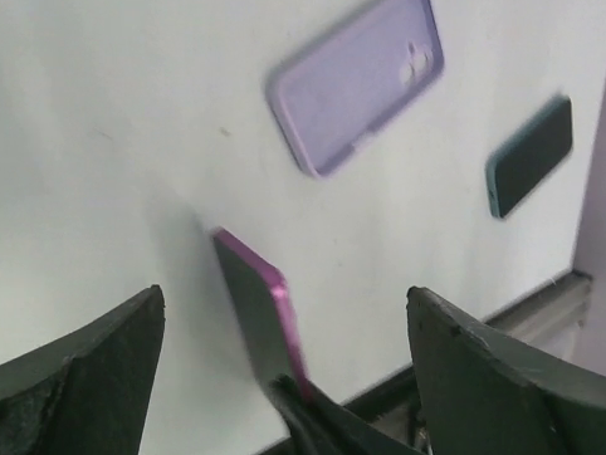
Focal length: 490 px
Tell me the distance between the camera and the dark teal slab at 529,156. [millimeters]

504 millimeters.

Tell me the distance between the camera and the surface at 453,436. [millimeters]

107 millimeters.

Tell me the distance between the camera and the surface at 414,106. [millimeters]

385 millimeters.

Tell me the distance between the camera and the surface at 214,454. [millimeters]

346 millimeters.

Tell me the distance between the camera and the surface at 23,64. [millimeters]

213 millimeters.

